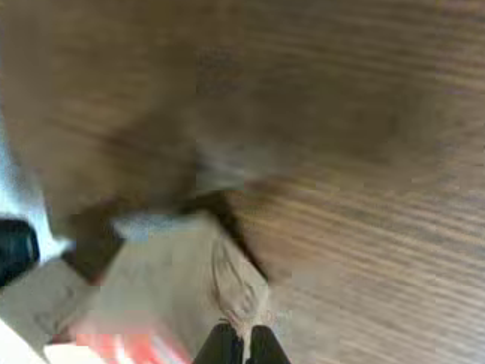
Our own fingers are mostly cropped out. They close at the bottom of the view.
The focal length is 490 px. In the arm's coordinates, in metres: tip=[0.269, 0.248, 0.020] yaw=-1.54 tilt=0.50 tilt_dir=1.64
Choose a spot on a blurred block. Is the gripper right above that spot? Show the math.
Blurred block: at (162, 300)
Where the gripper would land: (298, 267)
Error right in the image ≈ -0.019 m
Error up in the image ≈ 0.004 m
Image right, in the arm's axes = (cos(yaw), sin(yaw)) = (cos(-1.54), sin(-1.54)) = (0.031, -1.000)
Image up, in the arm's axes = (-sin(yaw), cos(yaw)) = (1.000, 0.031)
Move = error right × image right + error up × image up = -0.019 × (0.031, -1.000) + 0.004 × (1.000, 0.031) = (0.003, 0.019) m
Goal = tip + move = (0.269, 0.248) + (0.003, 0.019) = (0.272, 0.267) m
Length of the move = √(0.003² + 0.019²) = 0.019 m
Lined up (within 0.02 m)? 0.019 < 0.02, so yes
